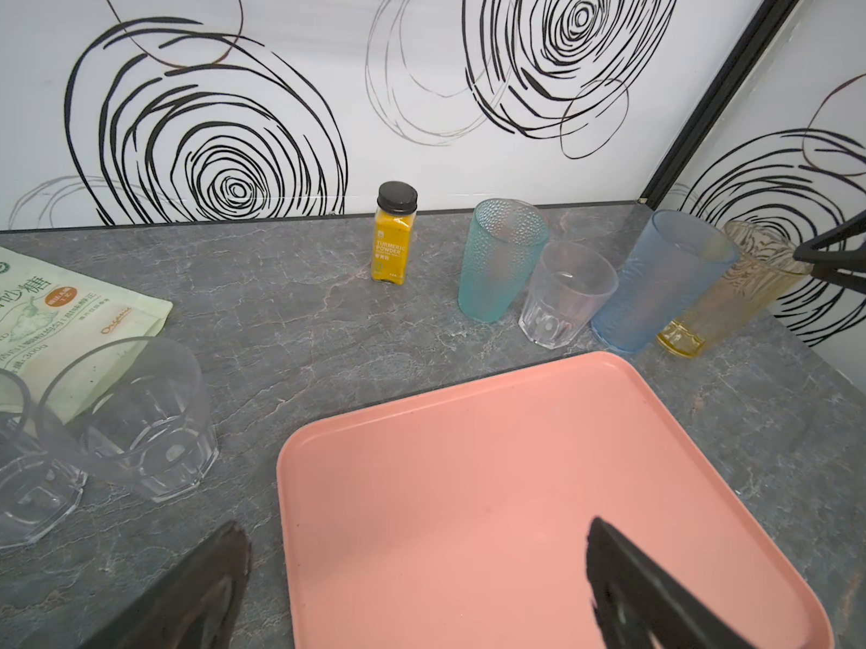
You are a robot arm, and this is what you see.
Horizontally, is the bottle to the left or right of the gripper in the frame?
left
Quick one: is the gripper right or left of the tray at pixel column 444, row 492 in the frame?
left
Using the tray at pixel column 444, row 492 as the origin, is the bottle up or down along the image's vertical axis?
up
